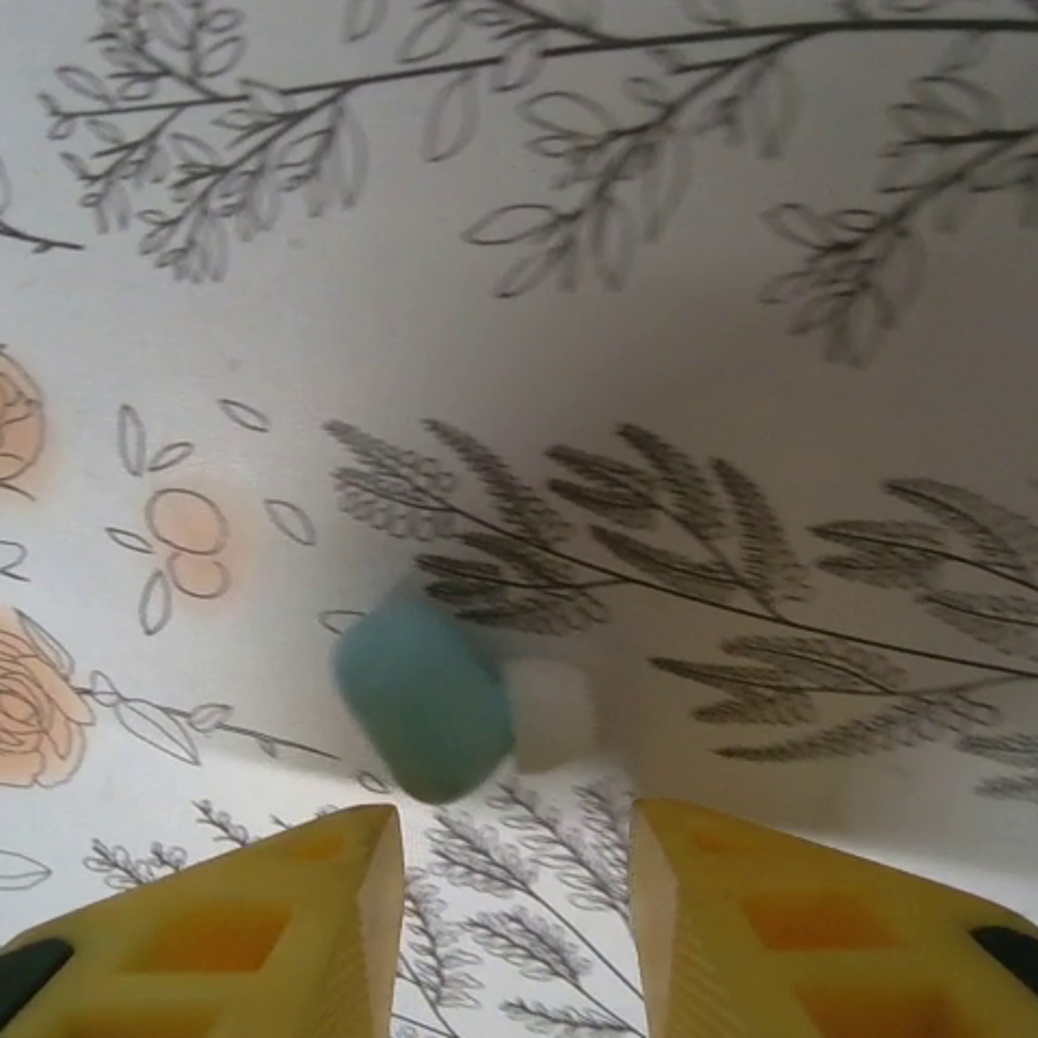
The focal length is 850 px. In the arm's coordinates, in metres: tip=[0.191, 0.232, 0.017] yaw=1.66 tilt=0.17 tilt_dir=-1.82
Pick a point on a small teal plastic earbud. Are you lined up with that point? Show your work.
Small teal plastic earbud: at (424, 699)
Where the gripper would land: (525, 792)
Gap right in the picture ≈ -0.011 m
Gap up in the picture ≈ 0.015 m
Picture right, in the arm's axes = (cos(yaw), sin(yaw)) = (cos(1.66), sin(1.66)) = (-0.089, 0.996)
Picture up, in the arm's axes = (-sin(yaw), cos(yaw)) = (-0.996, -0.089)
Move = gap right · picture right + gap up · picture up = -0.011 · (-0.089, 0.996) + 0.015 · (-0.996, -0.089) = (-0.014, -0.012) m
Goal = tip + move = (0.191, 0.232) + (-0.014, -0.012) = (0.177, 0.220) m
Length of the move = √((-0.014)² + (-0.012)²) = 0.018 m
Lined up (within 0.02 m)? 0.018 < 0.02, so yes
